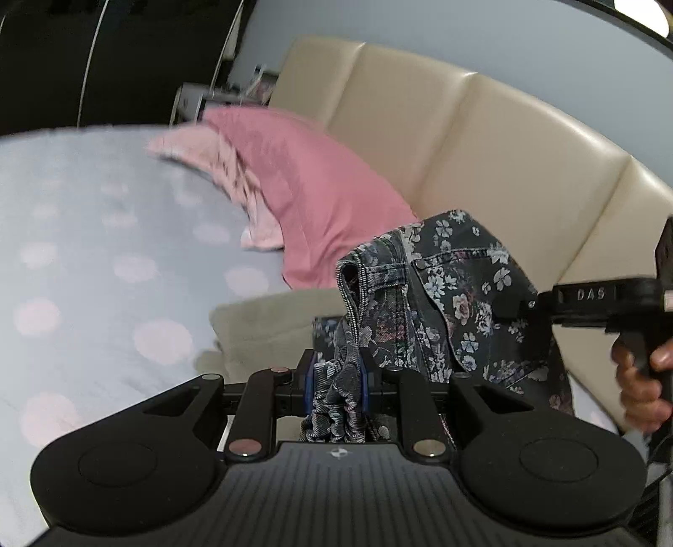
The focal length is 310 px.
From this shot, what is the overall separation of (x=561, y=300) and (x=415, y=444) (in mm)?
235

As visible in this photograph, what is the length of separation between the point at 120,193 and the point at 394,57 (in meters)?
0.911

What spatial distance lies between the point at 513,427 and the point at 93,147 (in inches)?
45.64

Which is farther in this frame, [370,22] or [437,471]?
[370,22]

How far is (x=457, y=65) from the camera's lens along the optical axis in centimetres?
73.5

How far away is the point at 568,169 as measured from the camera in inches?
22.38

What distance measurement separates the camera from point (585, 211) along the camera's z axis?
1.833 feet

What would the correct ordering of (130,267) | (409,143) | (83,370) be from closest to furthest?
(83,370) → (130,267) → (409,143)

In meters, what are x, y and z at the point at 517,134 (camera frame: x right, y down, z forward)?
(0.452, -0.373, 0.641)

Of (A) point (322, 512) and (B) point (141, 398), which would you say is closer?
(A) point (322, 512)

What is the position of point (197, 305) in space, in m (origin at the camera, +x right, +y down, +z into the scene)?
(-0.191, 0.033, 0.391)

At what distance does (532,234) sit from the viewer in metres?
0.669

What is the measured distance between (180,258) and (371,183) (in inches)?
16.50

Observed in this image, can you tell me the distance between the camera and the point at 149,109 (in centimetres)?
159.4

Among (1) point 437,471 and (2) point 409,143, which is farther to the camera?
(2) point 409,143

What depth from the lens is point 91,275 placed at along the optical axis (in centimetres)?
34.6

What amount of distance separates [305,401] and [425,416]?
0.040 m

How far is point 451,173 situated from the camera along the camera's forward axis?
0.800 m

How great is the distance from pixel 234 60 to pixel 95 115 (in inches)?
41.15

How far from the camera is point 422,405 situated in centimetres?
8.0

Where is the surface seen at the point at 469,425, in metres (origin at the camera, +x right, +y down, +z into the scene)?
(0.035, 0.039, 0.073)

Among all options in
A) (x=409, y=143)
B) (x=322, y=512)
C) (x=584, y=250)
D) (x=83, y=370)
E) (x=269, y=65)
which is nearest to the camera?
(x=322, y=512)

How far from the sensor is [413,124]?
85.1cm
